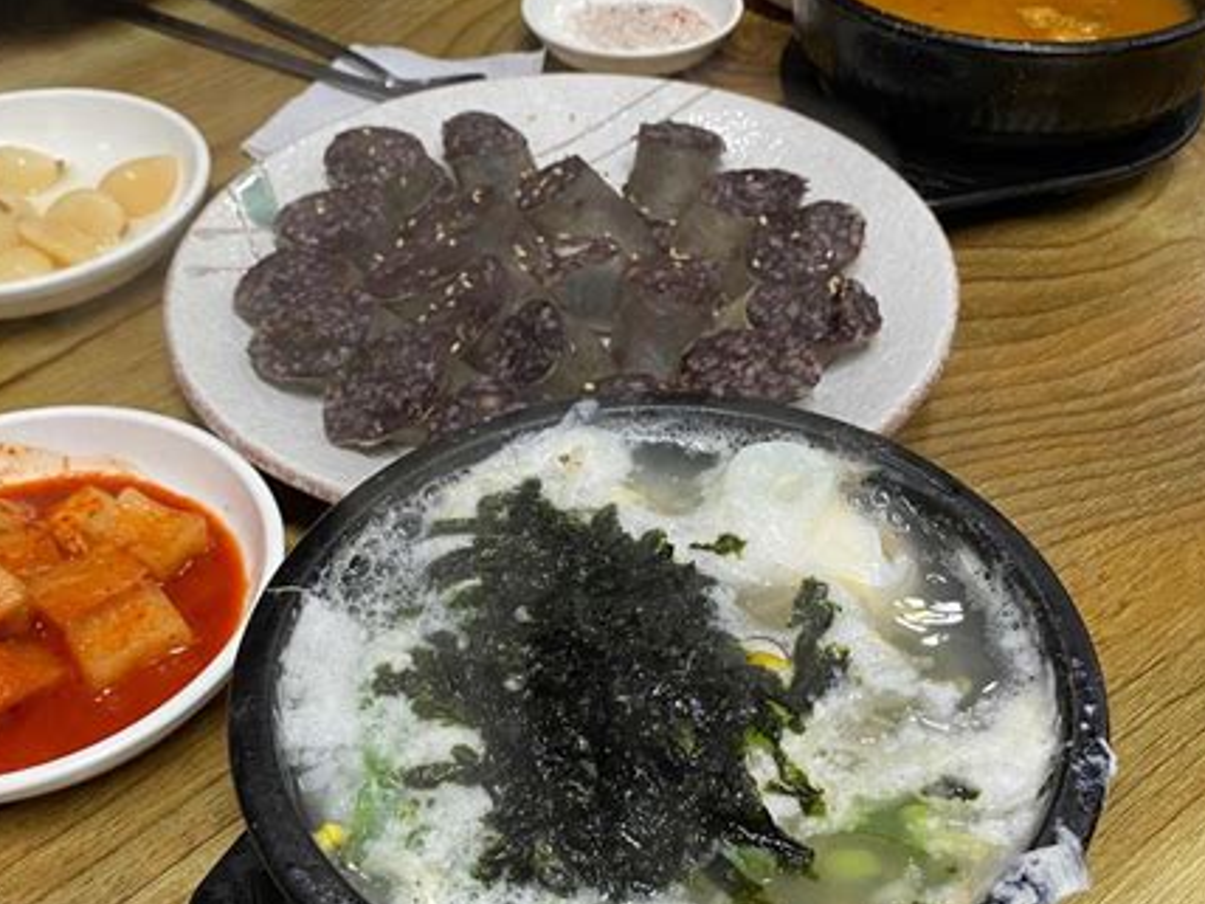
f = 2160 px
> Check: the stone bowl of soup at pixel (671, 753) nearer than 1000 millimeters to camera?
yes
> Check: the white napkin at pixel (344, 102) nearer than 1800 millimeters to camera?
yes
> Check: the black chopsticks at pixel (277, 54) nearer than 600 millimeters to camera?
no
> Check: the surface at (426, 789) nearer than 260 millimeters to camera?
no
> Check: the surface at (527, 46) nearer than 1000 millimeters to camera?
yes
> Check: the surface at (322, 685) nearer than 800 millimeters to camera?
yes
